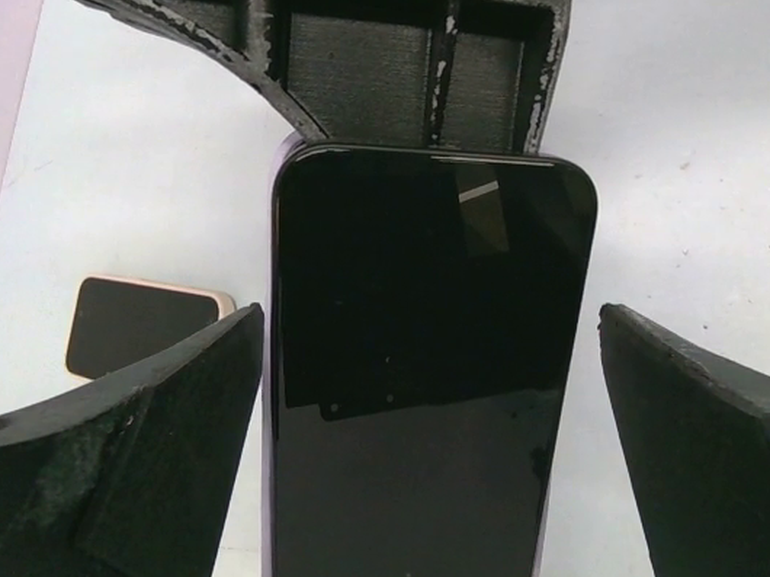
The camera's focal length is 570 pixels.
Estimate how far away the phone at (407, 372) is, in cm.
13.3
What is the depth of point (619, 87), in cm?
27.5
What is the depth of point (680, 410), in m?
0.099
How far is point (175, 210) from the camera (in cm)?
39.4
